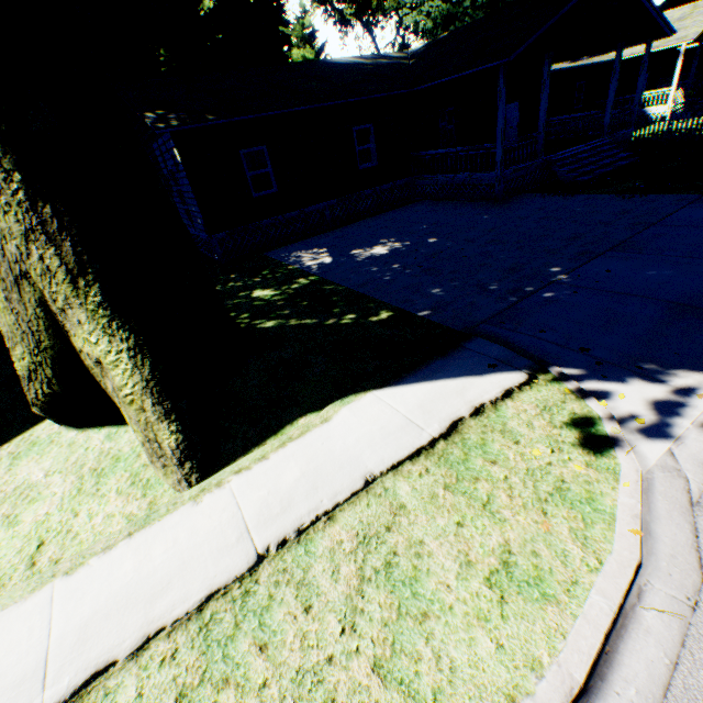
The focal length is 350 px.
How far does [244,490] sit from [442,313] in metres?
4.80

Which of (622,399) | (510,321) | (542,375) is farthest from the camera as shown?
(510,321)

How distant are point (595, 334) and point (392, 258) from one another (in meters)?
6.15

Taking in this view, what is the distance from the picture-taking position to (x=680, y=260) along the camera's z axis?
6.86 meters

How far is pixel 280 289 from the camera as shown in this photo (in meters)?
9.89

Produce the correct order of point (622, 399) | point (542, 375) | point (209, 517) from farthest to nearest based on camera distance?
1. point (542, 375)
2. point (622, 399)
3. point (209, 517)

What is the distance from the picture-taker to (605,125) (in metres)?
16.1

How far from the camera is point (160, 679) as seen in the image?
8.64 feet

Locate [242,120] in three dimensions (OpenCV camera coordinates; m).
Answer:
(-3.86, -8.18, 12.43)

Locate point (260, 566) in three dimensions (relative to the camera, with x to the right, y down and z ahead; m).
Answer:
(-0.83, 1.97, 3.22)

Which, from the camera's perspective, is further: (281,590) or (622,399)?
(622,399)

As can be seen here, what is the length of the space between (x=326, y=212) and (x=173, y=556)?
14.4 meters

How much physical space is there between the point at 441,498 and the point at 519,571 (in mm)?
863

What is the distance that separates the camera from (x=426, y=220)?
44.6 ft

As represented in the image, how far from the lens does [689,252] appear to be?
23.3ft

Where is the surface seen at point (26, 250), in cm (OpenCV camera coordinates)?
(-405, -126, 439)

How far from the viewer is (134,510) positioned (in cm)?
417

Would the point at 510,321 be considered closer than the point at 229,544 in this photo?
No

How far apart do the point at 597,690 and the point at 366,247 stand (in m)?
11.2

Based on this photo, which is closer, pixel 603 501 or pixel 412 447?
pixel 603 501

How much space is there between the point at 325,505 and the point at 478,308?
488 cm

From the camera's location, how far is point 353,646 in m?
2.59

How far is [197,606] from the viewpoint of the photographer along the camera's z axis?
3031 mm
